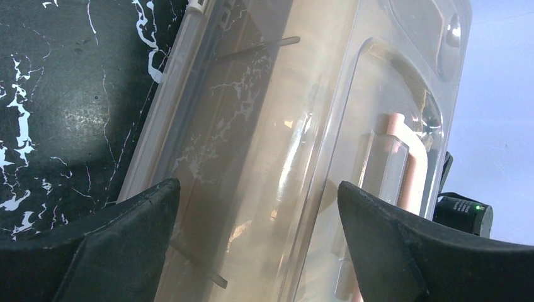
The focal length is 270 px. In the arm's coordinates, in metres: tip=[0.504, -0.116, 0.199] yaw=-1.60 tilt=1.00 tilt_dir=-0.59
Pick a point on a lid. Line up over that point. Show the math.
Lid: pixel (267, 125)
Going straight down, the gripper lands at: (257, 185)
Gap right in the picture ≈ -0.006 m, after correcting for the viewing angle (in raw pixels, the point is right of the landing spot)
Gap up in the picture ≈ 0.032 m
Picture right, in the arm's axes = (cos(yaw), sin(yaw)) = (cos(-1.60), sin(-1.60)) = (-0.029, -1.000)
Picture up, in the arm's axes = (-sin(yaw), cos(yaw)) = (1.000, -0.029)
Move = gap right × picture right + gap up × picture up = -0.006 × (-0.029, -1.000) + 0.032 × (1.000, -0.029) = (0.032, 0.005) m
Target = tip + move = (0.504, -0.116) + (0.032, 0.005) = (0.536, -0.111) m
Distance to move = √(0.032² + 0.005²) = 0.032 m
Lined up already (within 0.02 m)? 0.032 ≥ 0.02, so no
